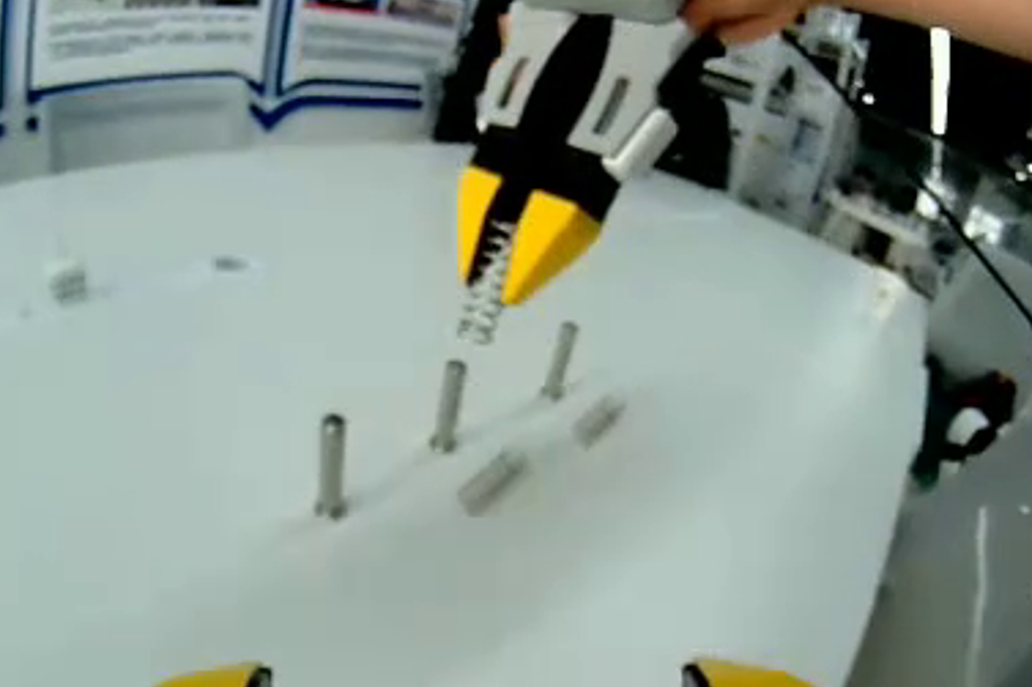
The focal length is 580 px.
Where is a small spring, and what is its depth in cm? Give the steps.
Pixel: (485, 302)
Edge pixels: (474, 343), (503, 226)
Span in the image = √((503 - 474)² + (343 - 226)²) = 121 px
Physical span ≈ 5.1 cm
Depth = focal length · physical span / span in the image = 580 · 5.1 / 121 = 24.4 cm
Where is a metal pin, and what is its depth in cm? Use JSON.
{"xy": [453, 365], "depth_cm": 32.1}
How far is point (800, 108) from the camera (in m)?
2.62
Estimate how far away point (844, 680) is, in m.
0.23
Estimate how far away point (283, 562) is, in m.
0.26
